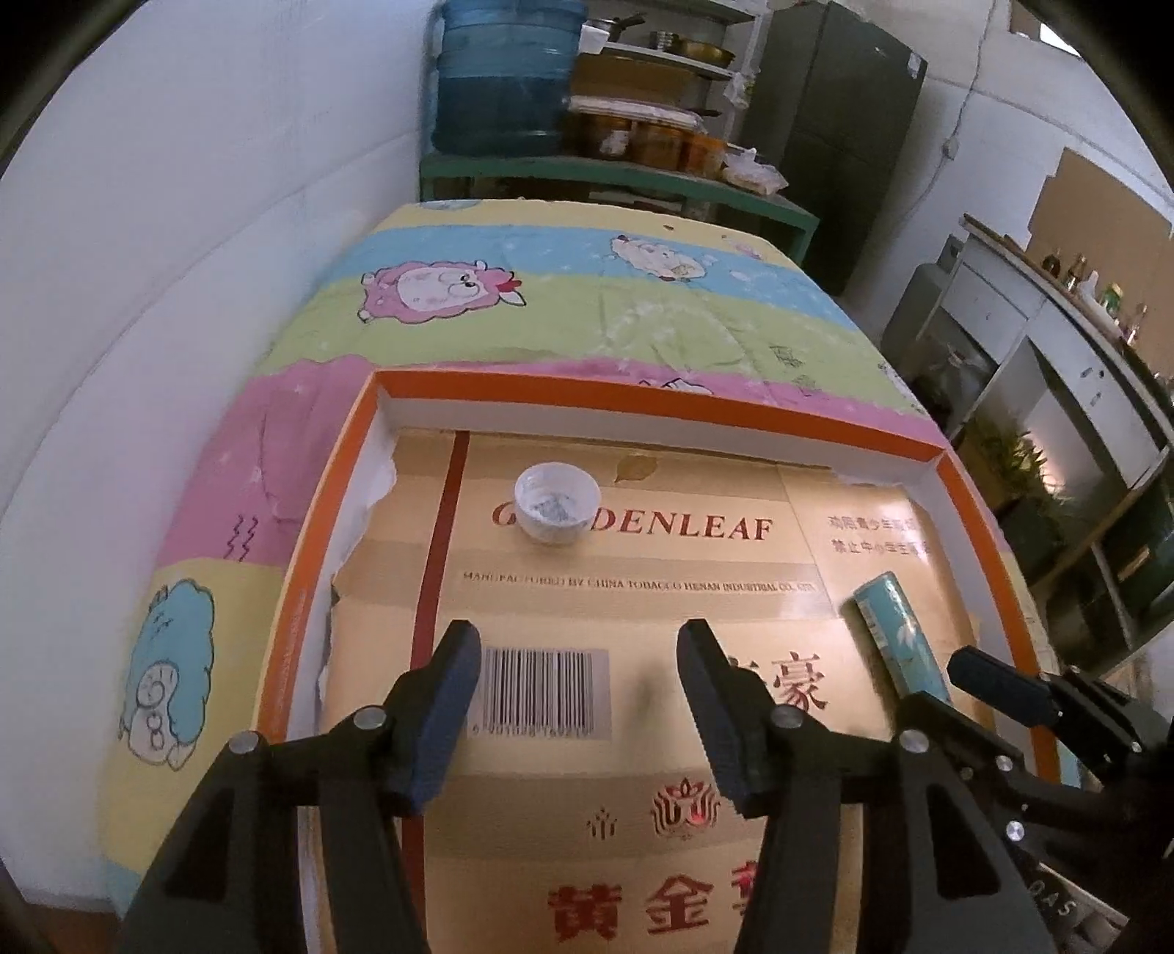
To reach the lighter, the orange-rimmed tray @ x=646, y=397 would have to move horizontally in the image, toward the right.
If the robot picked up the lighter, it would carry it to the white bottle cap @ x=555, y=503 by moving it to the left in the frame.
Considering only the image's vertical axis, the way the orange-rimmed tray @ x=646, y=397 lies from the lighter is up.
